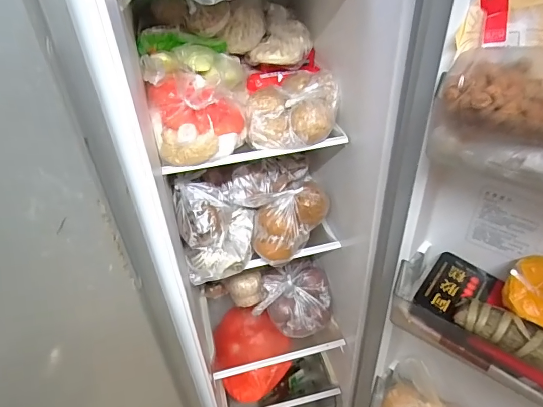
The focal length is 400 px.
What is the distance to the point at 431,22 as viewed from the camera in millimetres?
433

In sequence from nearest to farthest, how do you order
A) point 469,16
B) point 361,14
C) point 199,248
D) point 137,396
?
1. point 469,16
2. point 361,14
3. point 199,248
4. point 137,396

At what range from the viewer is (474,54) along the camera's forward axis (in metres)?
0.386

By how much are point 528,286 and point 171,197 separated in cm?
62.8

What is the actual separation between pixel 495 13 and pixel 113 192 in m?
0.476

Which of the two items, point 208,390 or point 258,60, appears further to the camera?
point 208,390

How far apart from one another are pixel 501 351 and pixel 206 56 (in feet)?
2.049

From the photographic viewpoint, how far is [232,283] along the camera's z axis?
112.9 cm

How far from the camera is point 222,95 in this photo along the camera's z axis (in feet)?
2.201

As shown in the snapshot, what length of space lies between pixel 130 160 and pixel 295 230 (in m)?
0.409

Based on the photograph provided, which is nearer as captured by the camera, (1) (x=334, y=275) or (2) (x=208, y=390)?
(2) (x=208, y=390)

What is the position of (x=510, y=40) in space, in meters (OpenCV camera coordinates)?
(0.252, -0.172, 0.420)

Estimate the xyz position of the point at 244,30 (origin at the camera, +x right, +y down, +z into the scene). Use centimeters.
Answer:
(-5.1, -32.4, 74.8)

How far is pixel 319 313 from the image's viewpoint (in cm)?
103.0

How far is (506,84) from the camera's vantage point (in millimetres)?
362

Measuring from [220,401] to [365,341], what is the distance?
505 millimetres

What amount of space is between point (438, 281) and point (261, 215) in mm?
389

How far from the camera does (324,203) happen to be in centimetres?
85.0

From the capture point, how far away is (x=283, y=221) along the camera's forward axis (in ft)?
2.702

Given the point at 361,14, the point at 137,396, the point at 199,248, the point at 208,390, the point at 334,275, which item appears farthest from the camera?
the point at 137,396

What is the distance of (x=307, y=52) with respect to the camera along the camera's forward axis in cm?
78.2

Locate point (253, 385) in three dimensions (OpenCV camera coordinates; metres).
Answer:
(-0.051, 0.510, 1.115)

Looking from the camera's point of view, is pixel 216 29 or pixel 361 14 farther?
pixel 216 29
